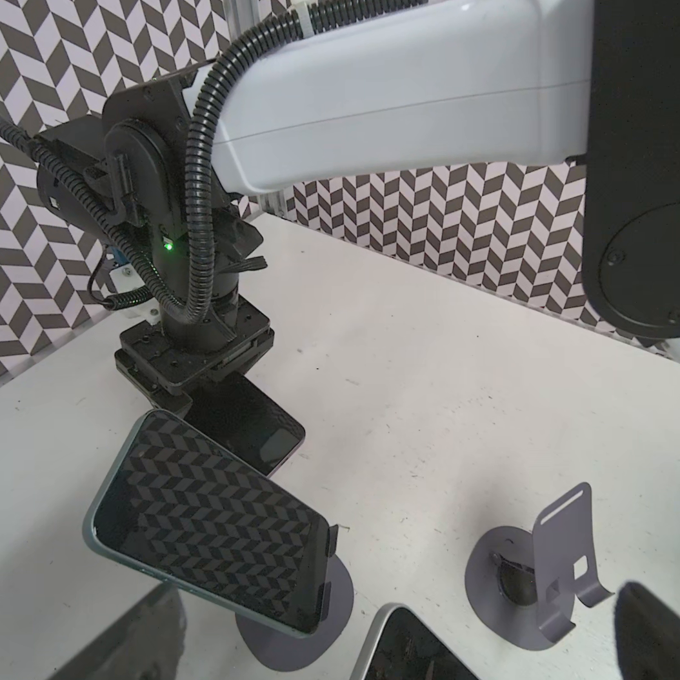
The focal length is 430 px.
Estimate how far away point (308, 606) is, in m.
0.264
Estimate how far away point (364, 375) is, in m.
0.482
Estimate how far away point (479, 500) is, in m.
0.389
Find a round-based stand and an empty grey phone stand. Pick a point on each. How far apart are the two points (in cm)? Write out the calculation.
Round-based stand: at (282, 651), depth ≈ 30.4 cm
Empty grey phone stand: at (551, 577), depth ≈ 28.2 cm
Difference in the image plane ≈ 19.1 cm
Depth difference = 30.4 − 28.2 = 2.2 cm
Distance = √(difference in the image plane² + depth difference²) = √(19.1² + 2.2²) = 19.2 cm
